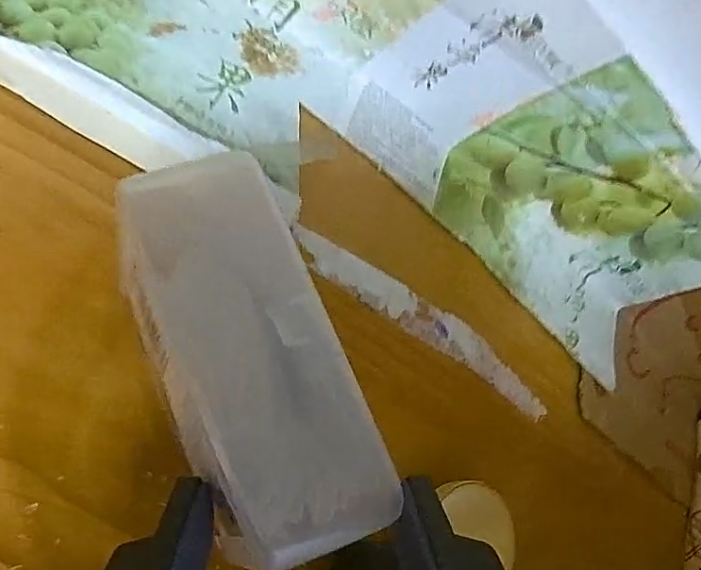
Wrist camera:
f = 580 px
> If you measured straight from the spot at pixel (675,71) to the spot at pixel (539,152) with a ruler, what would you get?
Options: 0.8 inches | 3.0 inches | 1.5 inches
3.0 inches
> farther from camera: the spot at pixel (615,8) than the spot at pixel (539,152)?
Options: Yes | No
No
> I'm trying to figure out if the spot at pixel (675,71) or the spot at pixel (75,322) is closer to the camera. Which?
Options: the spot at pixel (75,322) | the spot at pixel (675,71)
the spot at pixel (75,322)
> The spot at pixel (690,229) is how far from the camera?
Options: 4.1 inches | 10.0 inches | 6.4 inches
10.0 inches
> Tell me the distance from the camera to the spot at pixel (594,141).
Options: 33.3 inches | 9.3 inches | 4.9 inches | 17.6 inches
9.3 inches
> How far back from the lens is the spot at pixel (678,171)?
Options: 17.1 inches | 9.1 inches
9.1 inches
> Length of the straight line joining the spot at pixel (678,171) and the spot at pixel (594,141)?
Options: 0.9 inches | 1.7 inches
1.7 inches
